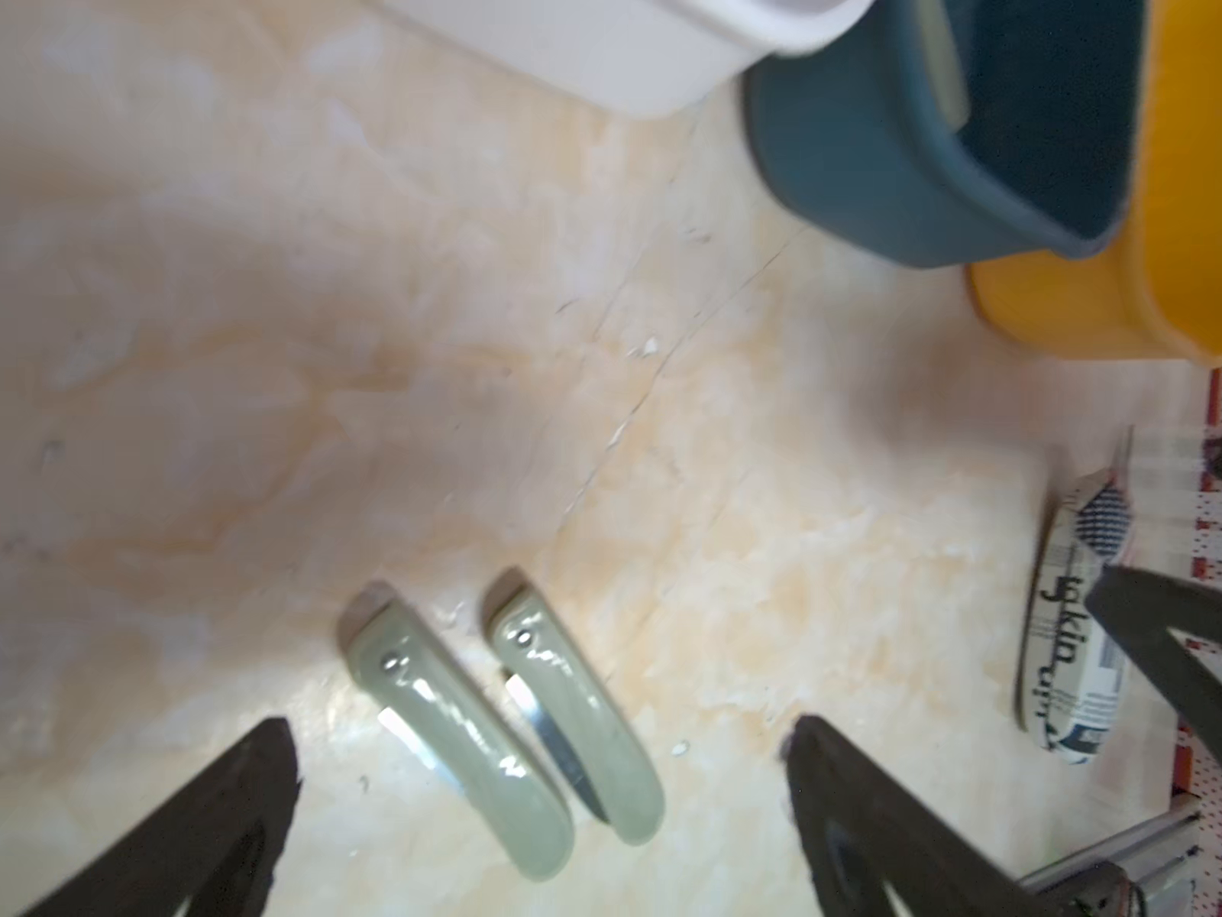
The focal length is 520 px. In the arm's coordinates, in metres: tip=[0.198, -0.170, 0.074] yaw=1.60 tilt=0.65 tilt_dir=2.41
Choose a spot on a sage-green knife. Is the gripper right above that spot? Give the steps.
Sage-green knife: at (441, 717)
Where the gripper would land: (439, 635)
Offset right in the picture ~ -0.001 m
Offset up in the picture ~ -0.019 m
Picture right, in the arm's axes = (cos(yaw), sin(yaw)) = (cos(1.60), sin(1.60)) = (-0.029, 1.000)
Picture up, in the arm's axes = (-sin(yaw), cos(yaw)) = (-1.000, -0.029)
Move = offset right * picture right + offset up * picture up = -0.001 * (-0.029, 1.000) + (-0.019) * (-1.000, -0.029) = (0.019, 0.000) m
Goal = tip + move = (0.198, -0.170) + (0.019, 0.000) = (0.217, -0.170) m
Length of the move = sqrt(0.019**2 + 0.000**2) = 0.019 m
Lined up (within 0.02 m)? 0.019 < 0.02, so yes
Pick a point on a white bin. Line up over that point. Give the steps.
White bin: at (640, 55)
Where the gripper would land: (439, 635)
Offset right in the picture ~ 0.043 m
Offset up in the picture ~ 0.147 m
Picture right, in the arm's axes = (cos(yaw), sin(yaw)) = (cos(1.60), sin(1.60)) = (-0.029, 1.000)
Picture up, in the arm's axes = (-sin(yaw), cos(yaw)) = (-1.000, -0.029)
Move = offset right * picture right + offset up * picture up = 0.043 * (-0.029, 1.000) + 0.147 * (-1.000, -0.029) = (-0.148, 0.039) m
Goal = tip + move = (0.198, -0.170) + (-0.148, 0.039) = (0.050, -0.131) m
Length of the move = sqrt((-0.148)**2 + 0.039**2) = 0.153 m
Lined up to begin with (within 0.02 m)? 0.153 >= 0.02, so no
